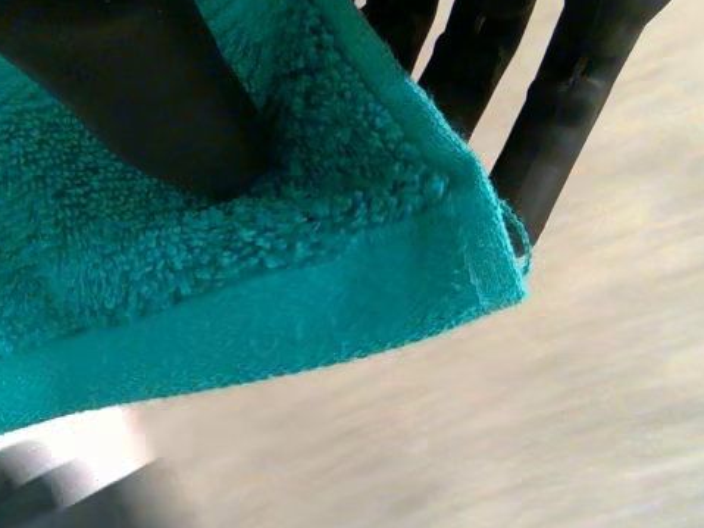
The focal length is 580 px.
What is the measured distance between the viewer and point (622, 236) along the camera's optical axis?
561 mm

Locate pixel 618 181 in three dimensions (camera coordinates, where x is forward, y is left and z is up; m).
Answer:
(0.553, -0.251, 0.078)

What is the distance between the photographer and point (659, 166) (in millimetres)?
550

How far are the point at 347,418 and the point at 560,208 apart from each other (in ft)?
0.97

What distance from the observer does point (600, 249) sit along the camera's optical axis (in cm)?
56.4

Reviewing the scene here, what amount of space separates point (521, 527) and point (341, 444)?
8.02 inches

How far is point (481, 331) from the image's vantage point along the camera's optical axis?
579 mm

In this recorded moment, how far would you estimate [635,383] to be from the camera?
1.916 ft

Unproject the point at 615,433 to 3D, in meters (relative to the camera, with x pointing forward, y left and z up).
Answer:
(0.593, -0.262, -0.168)

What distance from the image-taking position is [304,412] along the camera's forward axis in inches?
23.48

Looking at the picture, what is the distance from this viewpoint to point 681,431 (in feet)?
1.94

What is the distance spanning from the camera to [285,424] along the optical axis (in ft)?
1.97

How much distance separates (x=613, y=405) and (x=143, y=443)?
481 mm

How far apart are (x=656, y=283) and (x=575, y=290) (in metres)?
0.08

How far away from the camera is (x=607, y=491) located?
603mm

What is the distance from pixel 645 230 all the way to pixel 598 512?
29.1 centimetres

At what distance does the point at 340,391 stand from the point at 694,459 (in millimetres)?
360

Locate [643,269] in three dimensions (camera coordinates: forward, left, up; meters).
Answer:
(0.567, -0.279, -0.005)
